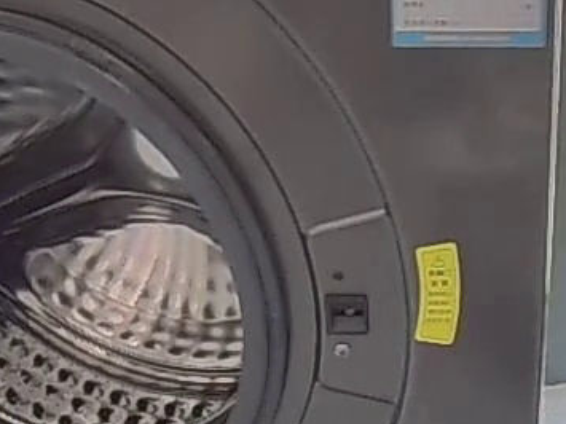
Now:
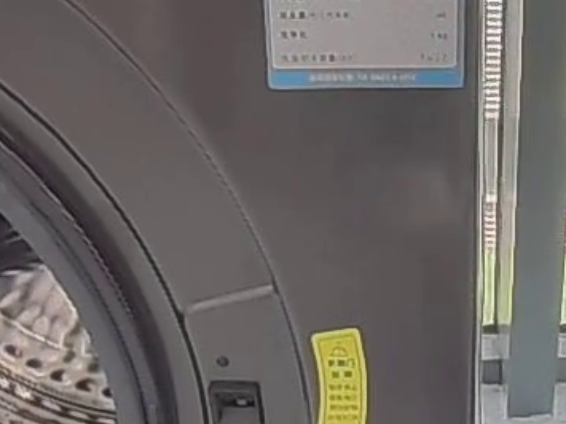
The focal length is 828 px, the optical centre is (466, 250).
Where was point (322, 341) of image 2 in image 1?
[425, 255]
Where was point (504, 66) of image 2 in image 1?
hidden
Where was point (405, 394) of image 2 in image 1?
[490, 304]
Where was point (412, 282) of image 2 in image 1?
[499, 204]
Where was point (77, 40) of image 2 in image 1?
[234, 7]
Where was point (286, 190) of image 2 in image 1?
[401, 128]
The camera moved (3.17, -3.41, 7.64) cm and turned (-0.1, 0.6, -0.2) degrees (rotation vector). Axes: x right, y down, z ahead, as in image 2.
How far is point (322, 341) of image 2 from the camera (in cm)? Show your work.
In image 1: (425, 255)
Lens distortion: small
With the camera's turn undone = (425, 255) rotated by (0.1, -0.6, 0.2) degrees = (416, 253)
Shift in x = 416 − 322 = 94 px
Pixels from centre = 416 − 466 = -50 px
Depth = (focal length × move right − pixels from centre × move ahead) / shift = (828 × 3.17 − (-50) × 7.64) / 94 = (2624.76 − (-382)) / 94 = 3006.76 / 94 = 32.0 cm
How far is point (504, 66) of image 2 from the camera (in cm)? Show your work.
In image 1: hidden, so can't triangulate
Depth ≈ 95.1 cm
